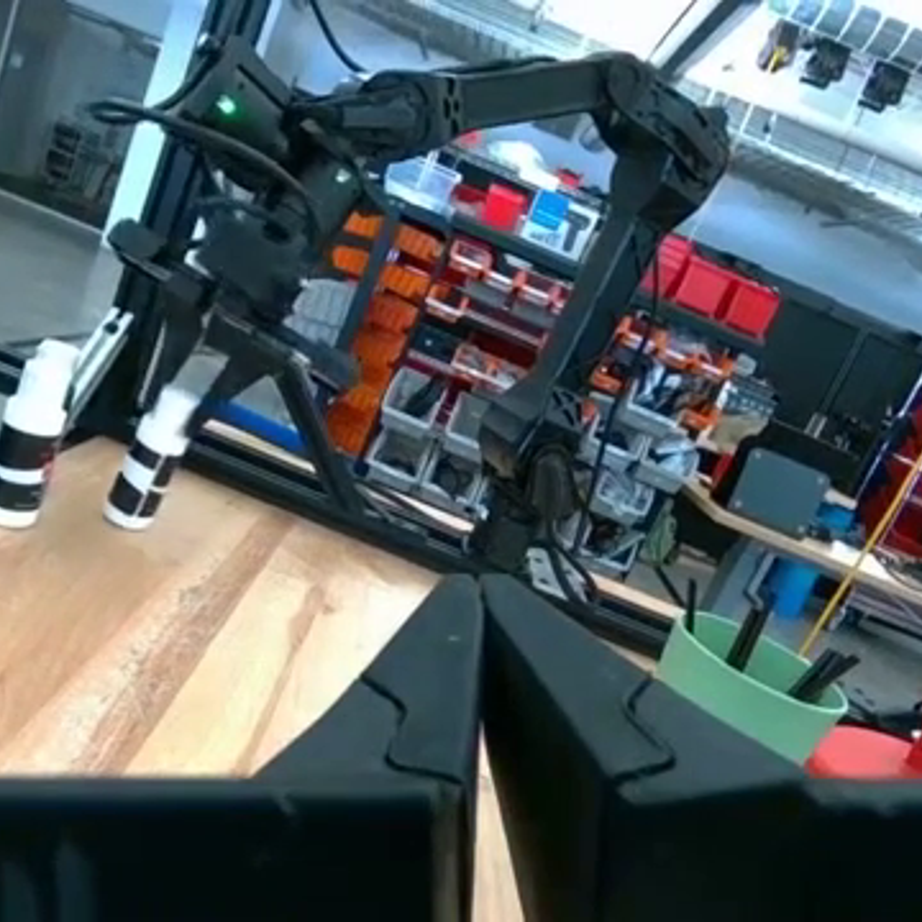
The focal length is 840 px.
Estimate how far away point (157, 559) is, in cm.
53.4
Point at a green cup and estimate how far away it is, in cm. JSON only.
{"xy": [744, 700], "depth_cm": 37.2}
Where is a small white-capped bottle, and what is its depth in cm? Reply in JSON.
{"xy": [34, 413], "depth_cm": 47.9}
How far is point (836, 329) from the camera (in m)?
4.374
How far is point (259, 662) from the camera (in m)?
0.466
